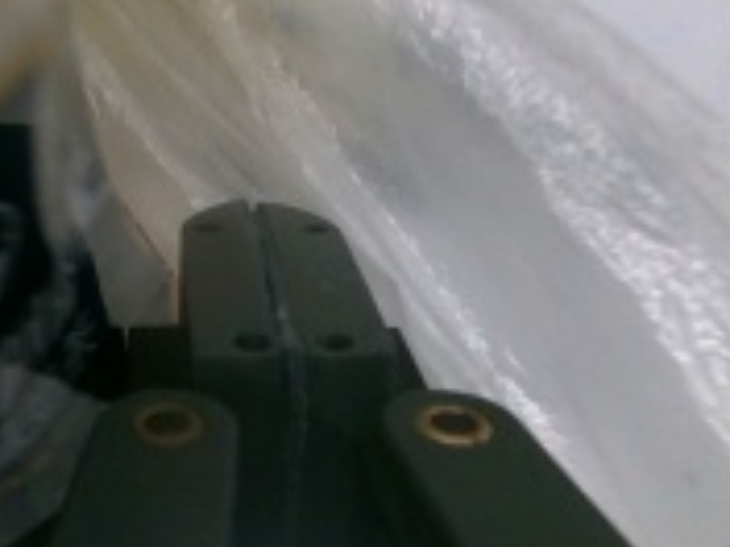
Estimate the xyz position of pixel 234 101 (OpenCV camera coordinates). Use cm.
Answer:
(-2.4, -3.1, 16.2)

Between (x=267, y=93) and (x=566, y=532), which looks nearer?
(x=566, y=532)

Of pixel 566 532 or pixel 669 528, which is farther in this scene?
pixel 669 528

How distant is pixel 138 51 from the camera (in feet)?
0.52

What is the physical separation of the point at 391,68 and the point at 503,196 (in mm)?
32

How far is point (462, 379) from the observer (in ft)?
0.50

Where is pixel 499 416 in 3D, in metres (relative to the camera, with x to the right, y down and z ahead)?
(0.010, 0.011, 0.077)

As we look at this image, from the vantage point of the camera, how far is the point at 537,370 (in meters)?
0.15

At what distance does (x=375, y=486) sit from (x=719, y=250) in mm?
98

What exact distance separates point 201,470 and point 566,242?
10.4 centimetres

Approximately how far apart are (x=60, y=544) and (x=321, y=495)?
0.03 m

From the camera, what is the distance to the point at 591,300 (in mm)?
153

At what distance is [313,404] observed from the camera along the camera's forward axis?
82 mm

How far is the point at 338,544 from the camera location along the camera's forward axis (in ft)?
0.27

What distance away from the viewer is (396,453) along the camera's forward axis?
0.234 feet

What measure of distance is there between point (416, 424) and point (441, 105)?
0.345 ft

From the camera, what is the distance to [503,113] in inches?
6.64

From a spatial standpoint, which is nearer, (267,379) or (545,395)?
(267,379)

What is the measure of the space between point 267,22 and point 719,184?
8.1cm

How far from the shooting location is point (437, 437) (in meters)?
0.07

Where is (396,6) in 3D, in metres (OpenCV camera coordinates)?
(0.005, -0.050, 0.172)
